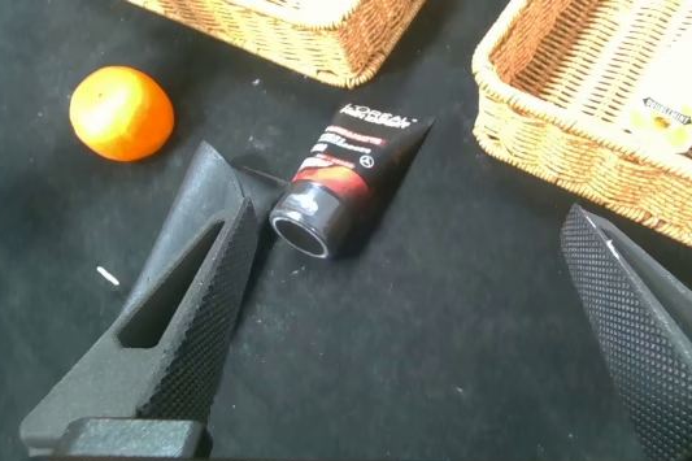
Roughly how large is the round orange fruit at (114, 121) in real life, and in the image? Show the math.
Physical size ~ 7.1 cm
Endpoints: (89, 146), (154, 82)
Size in the image = sqrt((154 - 89)**2 + (146 - 82)**2) = 91 px
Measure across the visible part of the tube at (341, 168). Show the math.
Physical size ~ 5.3 cm
Endpoints: (313, 148), (377, 193)
Size in the image = sqrt((377 - 313)**2 + (193 - 148)**2) = 78 px
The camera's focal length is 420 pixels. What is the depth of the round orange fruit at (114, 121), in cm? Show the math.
Distance from the camera = focal length * physical size / size in the image = 420 * 7.1 / 91 = 32.8 cm
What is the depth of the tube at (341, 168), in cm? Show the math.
Distance from the camera = focal length * physical size / size in the image = 420 * 5.3 / 78 = 28.5 cm
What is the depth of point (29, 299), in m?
0.33
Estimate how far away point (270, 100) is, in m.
0.35
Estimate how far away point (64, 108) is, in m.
0.41
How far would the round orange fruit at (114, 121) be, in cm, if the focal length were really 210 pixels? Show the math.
Distance from the camera = focal length * physical size / size in the image = 210 * 7.1 / 91 = 16.4 cm
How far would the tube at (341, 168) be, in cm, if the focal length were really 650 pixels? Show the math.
Distance from the camera = focal length * physical size / size in the image = 650 * 5.3 / 78 = 44.2 cm
